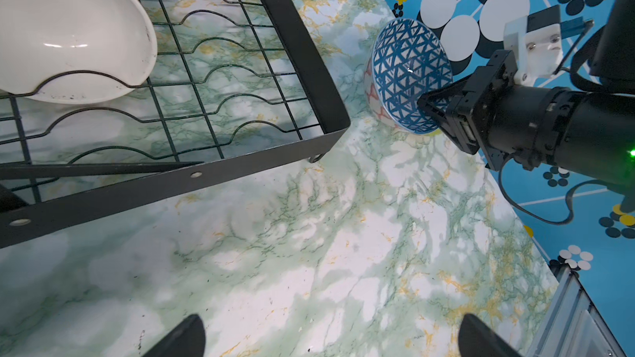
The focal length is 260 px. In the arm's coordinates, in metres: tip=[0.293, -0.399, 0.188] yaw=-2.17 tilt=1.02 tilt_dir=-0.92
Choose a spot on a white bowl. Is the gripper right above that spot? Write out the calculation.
White bowl: at (41, 28)
Where the gripper would land: (237, 326)
Error right in the picture ≈ -0.190 m
Error up in the picture ≈ 0.196 m
Picture right, in the arm's axes = (cos(yaw), sin(yaw)) = (cos(-2.17), sin(-2.17)) = (-0.564, -0.826)
Picture up, in the arm's axes = (-sin(yaw), cos(yaw)) = (0.826, -0.564)
Move = error right × picture right + error up × picture up = -0.190 × (-0.564, -0.826) + 0.196 × (0.826, -0.564) = (0.269, 0.046) m
Target = tip + move = (0.293, -0.399) + (0.269, 0.046) = (0.562, -0.353) m
Length of the move = √(0.269² + 0.046²) = 0.273 m
Lined up (within 0.02 m)? 0.273 ≥ 0.02, so no
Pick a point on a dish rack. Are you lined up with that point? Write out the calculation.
Dish rack: at (296, 41)
Where the gripper would land: (237, 326)
Error right in the picture ≈ 0.014 m
Error up in the picture ≈ 0.289 m
Picture right, in the arm's axes = (cos(yaw), sin(yaw)) = (cos(-2.17), sin(-2.17)) = (-0.564, -0.826)
Picture up, in the arm's axes = (-sin(yaw), cos(yaw)) = (0.826, -0.564)
Move = error right × picture right + error up × picture up = 0.014 × (-0.564, -0.826) + 0.289 × (0.826, -0.564) = (0.231, -0.175) m
Target = tip + move = (0.293, -0.399) + (0.231, -0.175) = (0.524, -0.574) m
Length of the move = √(0.231² + (-0.175)²) = 0.290 m
Lined up (within 0.02 m)? 0.290 ≥ 0.02, so no
